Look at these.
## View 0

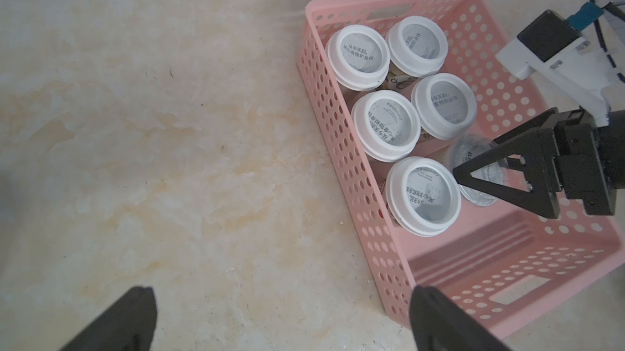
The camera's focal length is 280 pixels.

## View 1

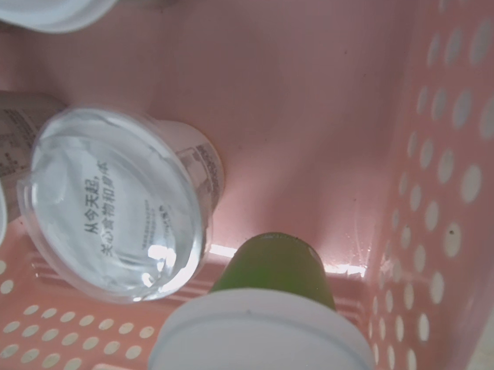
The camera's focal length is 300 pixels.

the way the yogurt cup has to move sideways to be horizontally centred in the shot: right.
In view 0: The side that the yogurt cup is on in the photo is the right.
